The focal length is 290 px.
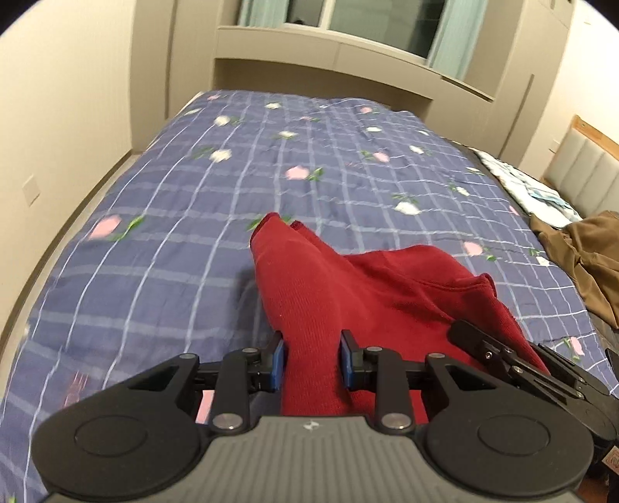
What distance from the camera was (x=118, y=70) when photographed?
3.380ft

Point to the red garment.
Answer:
(348, 293)

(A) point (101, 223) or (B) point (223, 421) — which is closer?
(B) point (223, 421)

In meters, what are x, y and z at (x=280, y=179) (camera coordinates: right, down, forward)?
(-0.057, -0.157, 0.496)

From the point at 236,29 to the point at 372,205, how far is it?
143.1cm

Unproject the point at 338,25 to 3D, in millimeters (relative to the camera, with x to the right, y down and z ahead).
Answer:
(206, -1885, 1639)

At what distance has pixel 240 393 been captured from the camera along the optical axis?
72mm

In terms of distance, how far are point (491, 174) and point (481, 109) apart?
943 mm

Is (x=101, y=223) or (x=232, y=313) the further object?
(x=101, y=223)

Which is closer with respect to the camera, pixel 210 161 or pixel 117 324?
pixel 117 324

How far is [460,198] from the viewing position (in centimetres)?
60.1

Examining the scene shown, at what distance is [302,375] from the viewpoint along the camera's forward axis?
0.408ft

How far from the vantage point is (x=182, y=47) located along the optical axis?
112.9 centimetres

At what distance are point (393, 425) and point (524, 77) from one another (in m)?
2.372

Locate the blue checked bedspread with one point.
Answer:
(174, 232)

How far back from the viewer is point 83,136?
0.940 m

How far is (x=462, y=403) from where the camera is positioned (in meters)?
0.062

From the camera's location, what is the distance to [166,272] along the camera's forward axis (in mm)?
292

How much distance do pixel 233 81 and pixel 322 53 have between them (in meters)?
0.570
